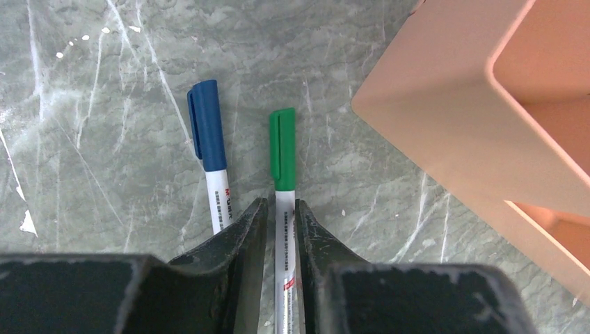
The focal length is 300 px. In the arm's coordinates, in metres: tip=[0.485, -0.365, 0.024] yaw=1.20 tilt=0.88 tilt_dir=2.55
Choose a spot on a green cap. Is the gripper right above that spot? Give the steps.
Green cap: pixel (283, 153)
Spot straight below the gripper: (281, 203)
Offset right in the image ≈ 0.000 m
Offset up in the image ≈ 0.026 m
Image right, in the arm's axes = (cos(yaw), sin(yaw)) = (cos(1.20), sin(1.20)) = (0.362, 0.932)
Image up, in the arm's axes = (-sin(yaw), cos(yaw)) = (-0.932, 0.362)
Move = offset right · image right + offset up · image up = 0.000 · (0.362, 0.932) + 0.026 · (-0.932, 0.362) = (-0.024, 0.009) m
New position = tip + move = (0.485, -0.365) + (-0.024, 0.009) = (0.461, -0.356) m
Distance to move = √((-0.024)² + 0.009²) = 0.026 m
Lined up (within 0.02 m)? 0.026 ≥ 0.02, so no
